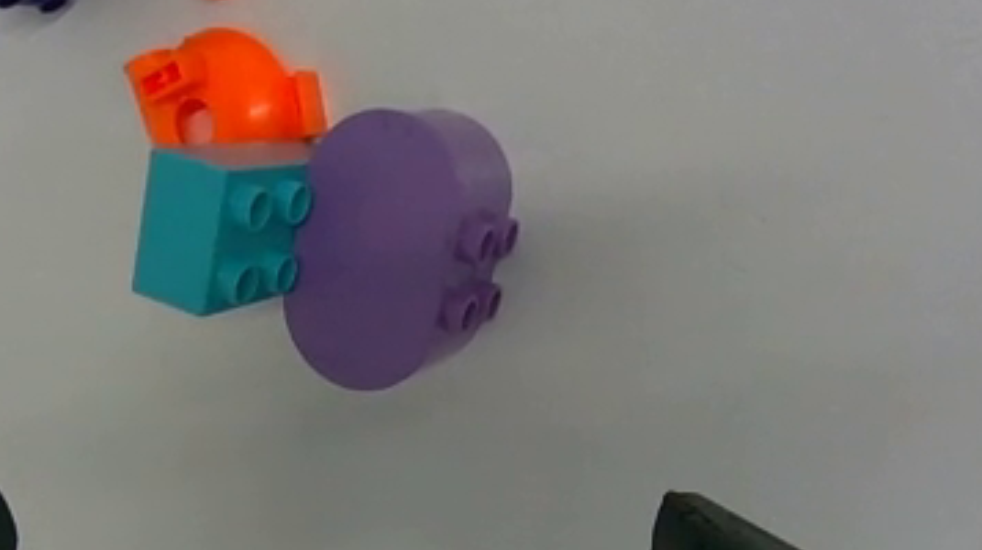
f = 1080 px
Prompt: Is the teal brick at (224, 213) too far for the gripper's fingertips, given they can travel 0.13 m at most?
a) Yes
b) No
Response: b

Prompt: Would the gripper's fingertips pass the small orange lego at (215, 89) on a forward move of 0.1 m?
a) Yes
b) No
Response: b

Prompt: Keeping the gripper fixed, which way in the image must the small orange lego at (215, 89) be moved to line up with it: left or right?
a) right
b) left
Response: a

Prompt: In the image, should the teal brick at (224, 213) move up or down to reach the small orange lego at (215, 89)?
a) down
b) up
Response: b

